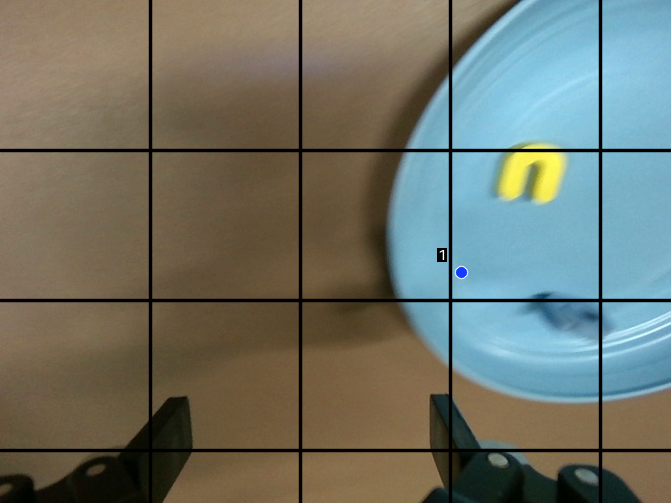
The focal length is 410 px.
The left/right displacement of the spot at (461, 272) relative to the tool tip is 2.8in to the right.
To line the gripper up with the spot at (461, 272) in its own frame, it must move 1.8in up.
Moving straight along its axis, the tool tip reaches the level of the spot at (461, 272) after 1.4in.
